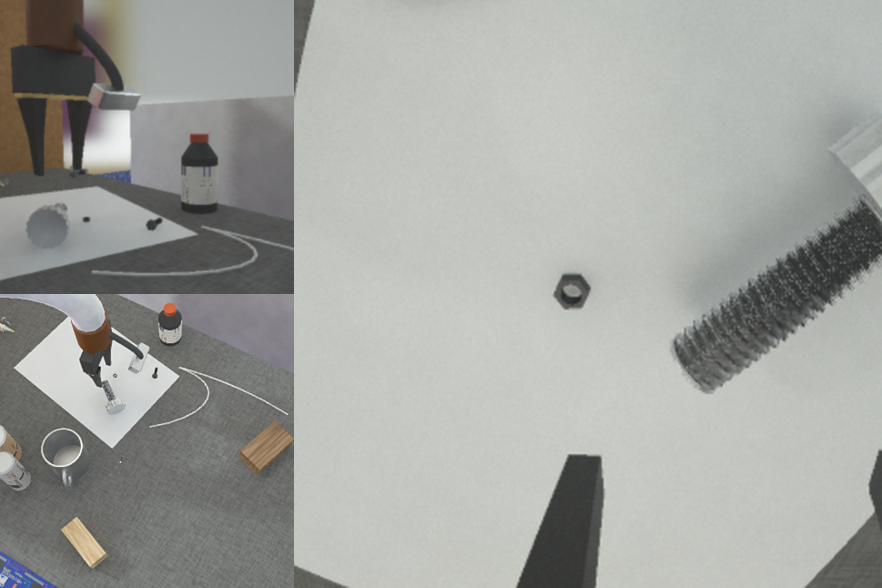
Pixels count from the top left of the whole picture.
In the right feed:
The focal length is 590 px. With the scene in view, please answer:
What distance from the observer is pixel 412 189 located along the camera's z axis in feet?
0.568

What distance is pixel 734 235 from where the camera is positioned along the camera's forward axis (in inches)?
6.63

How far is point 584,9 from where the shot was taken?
0.144 meters

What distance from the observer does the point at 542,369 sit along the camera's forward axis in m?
0.198

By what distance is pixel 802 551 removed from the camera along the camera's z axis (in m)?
0.231

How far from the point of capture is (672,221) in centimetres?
16.9

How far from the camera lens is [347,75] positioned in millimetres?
158

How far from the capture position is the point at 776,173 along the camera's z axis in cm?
15.8
